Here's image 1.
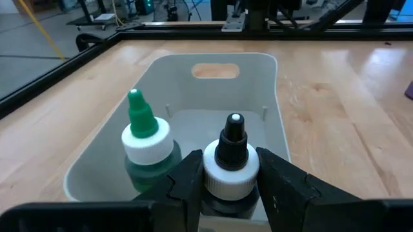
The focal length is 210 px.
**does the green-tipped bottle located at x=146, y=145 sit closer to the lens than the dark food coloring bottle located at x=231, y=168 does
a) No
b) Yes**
a) No

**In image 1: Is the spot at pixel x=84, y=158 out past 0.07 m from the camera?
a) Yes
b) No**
a) Yes

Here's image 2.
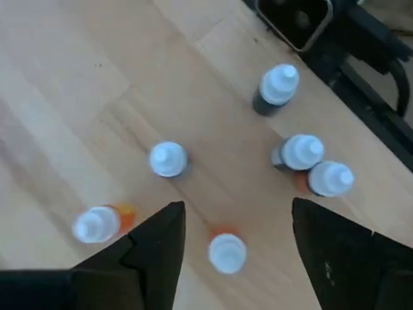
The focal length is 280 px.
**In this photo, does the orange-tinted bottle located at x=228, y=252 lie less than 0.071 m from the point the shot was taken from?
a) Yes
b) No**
b) No

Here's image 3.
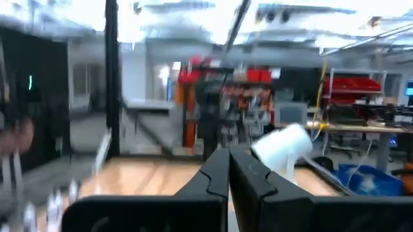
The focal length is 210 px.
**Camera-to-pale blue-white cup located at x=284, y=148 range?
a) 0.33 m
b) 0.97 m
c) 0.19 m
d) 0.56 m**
d) 0.56 m

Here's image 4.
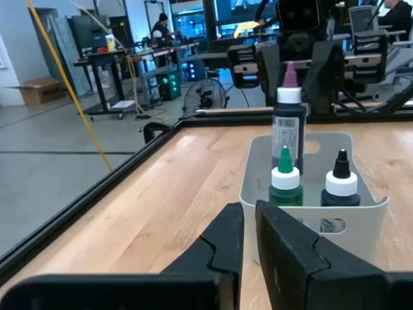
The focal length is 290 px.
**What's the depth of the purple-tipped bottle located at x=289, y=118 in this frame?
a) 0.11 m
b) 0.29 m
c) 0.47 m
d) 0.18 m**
b) 0.29 m

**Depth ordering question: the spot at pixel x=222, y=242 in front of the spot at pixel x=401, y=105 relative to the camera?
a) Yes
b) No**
a) Yes

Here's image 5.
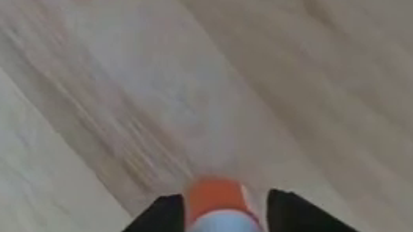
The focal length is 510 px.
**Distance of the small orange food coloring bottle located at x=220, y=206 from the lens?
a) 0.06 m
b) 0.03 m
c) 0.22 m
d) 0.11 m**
d) 0.11 m

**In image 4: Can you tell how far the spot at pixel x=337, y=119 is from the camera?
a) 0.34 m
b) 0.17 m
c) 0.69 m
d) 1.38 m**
c) 0.69 m

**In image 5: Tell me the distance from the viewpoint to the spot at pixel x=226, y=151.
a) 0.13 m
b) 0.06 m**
a) 0.13 m

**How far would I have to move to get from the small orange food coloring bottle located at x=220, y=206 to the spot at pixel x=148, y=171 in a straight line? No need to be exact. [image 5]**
0.03 m.

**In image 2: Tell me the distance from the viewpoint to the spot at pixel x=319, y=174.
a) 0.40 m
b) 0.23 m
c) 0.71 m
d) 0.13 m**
d) 0.13 m

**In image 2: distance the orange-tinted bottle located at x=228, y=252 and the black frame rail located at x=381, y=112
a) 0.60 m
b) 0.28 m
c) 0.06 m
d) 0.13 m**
d) 0.13 m

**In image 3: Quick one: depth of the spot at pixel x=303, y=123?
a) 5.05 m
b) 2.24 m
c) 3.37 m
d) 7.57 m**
b) 2.24 m

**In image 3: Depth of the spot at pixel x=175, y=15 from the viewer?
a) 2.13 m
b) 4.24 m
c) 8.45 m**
b) 4.24 m

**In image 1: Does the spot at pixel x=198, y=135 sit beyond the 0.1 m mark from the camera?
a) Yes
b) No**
a) Yes

